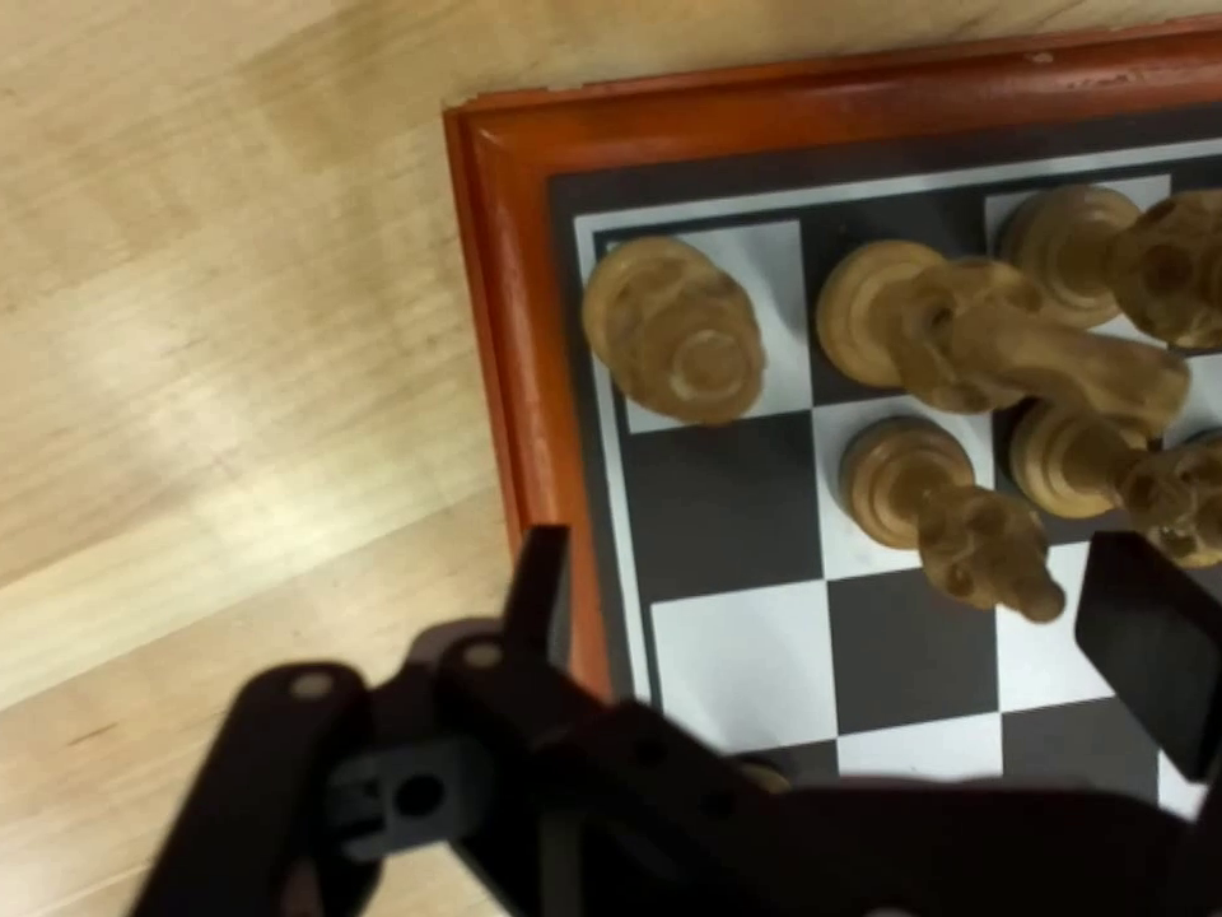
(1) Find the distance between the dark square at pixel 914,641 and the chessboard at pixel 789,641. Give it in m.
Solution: 0.030 m
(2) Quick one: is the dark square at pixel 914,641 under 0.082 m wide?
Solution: Yes
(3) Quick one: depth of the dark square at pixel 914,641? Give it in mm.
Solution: 220 mm
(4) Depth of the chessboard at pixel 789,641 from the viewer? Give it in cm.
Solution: 21.8 cm
